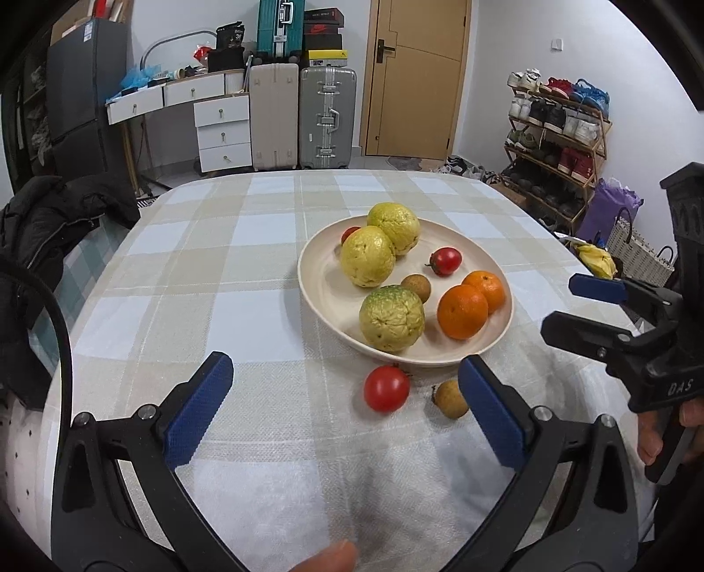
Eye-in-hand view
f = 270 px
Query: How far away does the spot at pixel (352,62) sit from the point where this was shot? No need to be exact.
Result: 225cm.
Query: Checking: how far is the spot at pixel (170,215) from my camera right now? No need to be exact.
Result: 41cm.
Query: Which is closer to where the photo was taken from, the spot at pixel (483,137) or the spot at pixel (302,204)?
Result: The spot at pixel (302,204).
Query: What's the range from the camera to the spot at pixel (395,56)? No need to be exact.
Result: 226cm.
